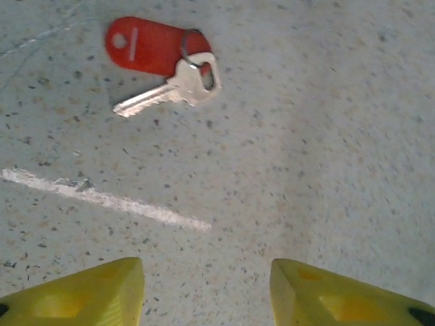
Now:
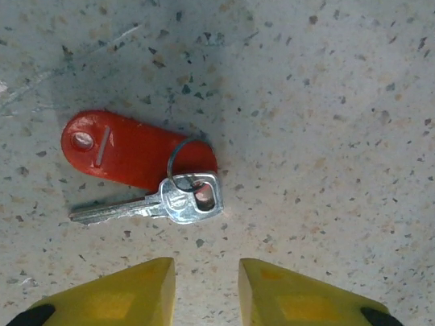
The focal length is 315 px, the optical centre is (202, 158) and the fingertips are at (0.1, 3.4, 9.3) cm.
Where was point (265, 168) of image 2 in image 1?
[243, 52]
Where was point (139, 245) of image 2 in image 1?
[166, 133]
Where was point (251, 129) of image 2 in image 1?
[228, 22]
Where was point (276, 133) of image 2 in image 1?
[245, 23]
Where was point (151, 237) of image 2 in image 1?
[174, 124]
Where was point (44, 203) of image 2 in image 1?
[94, 102]
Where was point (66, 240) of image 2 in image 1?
[112, 135]
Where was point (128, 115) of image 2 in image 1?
[147, 18]
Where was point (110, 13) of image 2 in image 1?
out of view
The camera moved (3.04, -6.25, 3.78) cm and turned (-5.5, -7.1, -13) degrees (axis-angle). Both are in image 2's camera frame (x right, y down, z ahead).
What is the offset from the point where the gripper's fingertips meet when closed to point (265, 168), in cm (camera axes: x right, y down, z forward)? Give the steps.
Match in image 1: (243, 52)
Lens distortion: small
With the camera's turn undone = (243, 52) rotated by (5.5, 7.1, 13) degrees = (314, 31)
Disparity in y = 31 − 168 = -137 px
Pixels from centre = 31 − 158 = -127 px
Depth = (focal length × move down − pixels from centre × move ahead) / disparity = (315 × (-6.25) − (-127) × 3.78) / (-137) = (-1968.75 − (-480.06)) / (-137) = -1488.69 / (-137) = 10.9 cm
Right of the camera = (x − centre x) × depth / focal length = (265 − 202) × 10.9 / 315 = 2.2 cm
Down from the camera = (y − centre y) × depth / focal length = (168 − 158) × 10.9 / 315 = 0.3 cm
From the fingertips = (right, down, depth) − fingertips = (2.2, 0.3, 10.9) − (0.1, 3.4, 9.3) = (2.1, -3.1, 1.6) cm
Would the fingertips close on that exact spot? no
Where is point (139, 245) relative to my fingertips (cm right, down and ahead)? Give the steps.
Match in image 1: (166, 133)
Lens distortion: small
With the camera's turn undone = (166, 133) rotated by (5.5, 7.1, 13) degrees = (215, 100)
Disparity in y = 100 − 245 = -145 px
Pixels from centre = 100 − 158 = -58 px
Depth = (focal length × move down − pixels from centre × move ahead) / disparity = (315 × (-6.25) − (-58) × 3.78) / (-145) = (-1968.75 − (-219.24)) / (-145) = -1749.51 / (-145) = 12.1 cm
Right of the camera = (x − centre x) × depth / focal length = (139 − 202) × 12.1 / 315 = -2.4 cm
Down from the camera = (y − centre y) × depth / focal length = (245 − 158) × 12.1 / 315 = 3.3 cm
From the fingertips = (right, down, depth) − fingertips = (-2.4, 3.3, 12.1) − (0.1, 3.4, 9.3) = (-2.5, -0.1, 2.8) cm
Would the fingertips close on that exact spot? no
